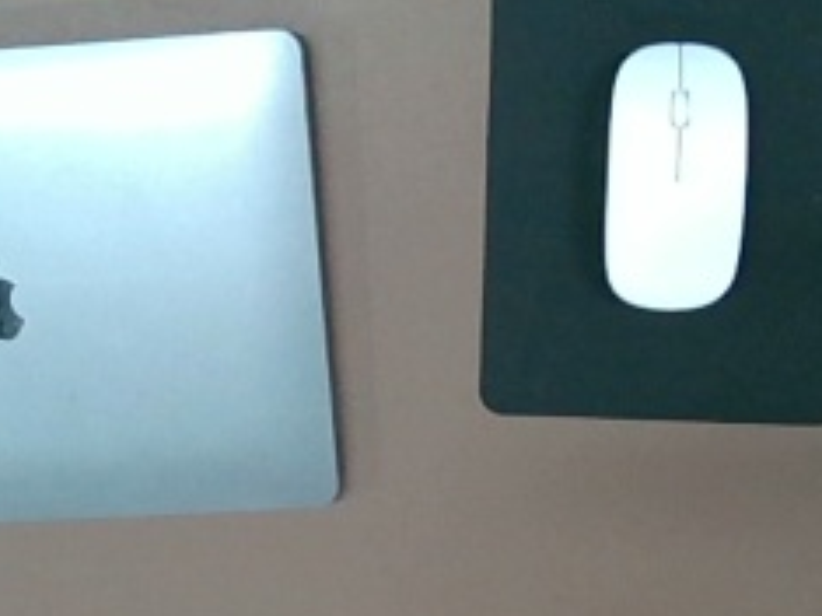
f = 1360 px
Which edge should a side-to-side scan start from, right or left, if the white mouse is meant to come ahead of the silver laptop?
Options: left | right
right
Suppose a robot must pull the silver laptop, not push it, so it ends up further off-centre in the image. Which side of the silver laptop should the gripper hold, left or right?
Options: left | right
left
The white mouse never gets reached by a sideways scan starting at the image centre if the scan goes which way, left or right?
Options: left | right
left
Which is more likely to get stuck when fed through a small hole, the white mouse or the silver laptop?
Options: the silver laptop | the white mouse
the silver laptop
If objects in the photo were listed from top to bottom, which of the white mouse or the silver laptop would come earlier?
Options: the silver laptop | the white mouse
the white mouse
